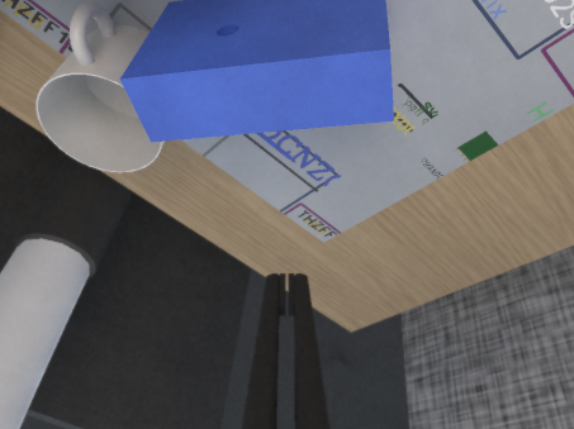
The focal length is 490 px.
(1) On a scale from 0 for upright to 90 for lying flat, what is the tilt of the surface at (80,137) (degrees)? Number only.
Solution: 1
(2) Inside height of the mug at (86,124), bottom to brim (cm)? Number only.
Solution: 6.6
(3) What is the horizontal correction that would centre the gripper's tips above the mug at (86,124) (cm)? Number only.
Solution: 17.0
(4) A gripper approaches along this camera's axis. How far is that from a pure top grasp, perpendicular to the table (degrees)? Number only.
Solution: 48
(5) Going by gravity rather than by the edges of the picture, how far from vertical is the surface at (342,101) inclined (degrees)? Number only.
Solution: 90
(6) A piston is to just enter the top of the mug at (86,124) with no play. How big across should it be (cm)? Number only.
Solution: 8.4
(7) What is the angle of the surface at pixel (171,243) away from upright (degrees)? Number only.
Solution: 0
